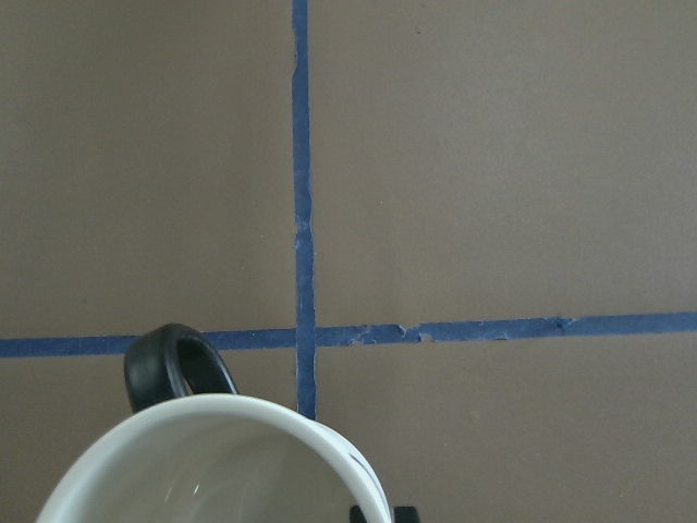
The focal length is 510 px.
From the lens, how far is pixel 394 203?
281mm

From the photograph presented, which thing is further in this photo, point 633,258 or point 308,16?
point 308,16

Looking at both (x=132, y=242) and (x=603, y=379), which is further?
(x=132, y=242)

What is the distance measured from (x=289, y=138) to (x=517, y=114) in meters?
0.133

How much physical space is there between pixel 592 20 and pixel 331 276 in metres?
0.226

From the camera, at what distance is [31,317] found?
273mm

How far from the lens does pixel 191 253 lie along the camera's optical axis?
27.9 cm

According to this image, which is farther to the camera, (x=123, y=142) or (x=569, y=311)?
(x=123, y=142)

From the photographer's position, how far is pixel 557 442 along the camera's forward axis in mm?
240

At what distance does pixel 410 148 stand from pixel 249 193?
3.73 inches

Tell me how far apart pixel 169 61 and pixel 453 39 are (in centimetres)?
17.7

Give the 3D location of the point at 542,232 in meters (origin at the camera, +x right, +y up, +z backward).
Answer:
(0.104, 0.017, -0.271)

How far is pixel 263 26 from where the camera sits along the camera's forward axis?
321 mm

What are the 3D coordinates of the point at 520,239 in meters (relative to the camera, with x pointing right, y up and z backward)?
(0.091, 0.014, -0.271)

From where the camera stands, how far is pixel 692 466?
0.233 m

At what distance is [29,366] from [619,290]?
309 mm

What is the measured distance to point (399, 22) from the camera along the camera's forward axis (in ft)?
1.037

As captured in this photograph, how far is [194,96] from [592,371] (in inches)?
10.66

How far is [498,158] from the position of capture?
0.285 meters

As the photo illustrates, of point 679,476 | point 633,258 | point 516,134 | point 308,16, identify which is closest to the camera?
point 679,476

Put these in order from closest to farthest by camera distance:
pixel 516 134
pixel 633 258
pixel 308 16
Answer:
pixel 633 258 < pixel 516 134 < pixel 308 16

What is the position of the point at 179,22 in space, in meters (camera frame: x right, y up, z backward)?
(-0.110, 0.156, -0.326)

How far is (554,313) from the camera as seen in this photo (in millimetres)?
258
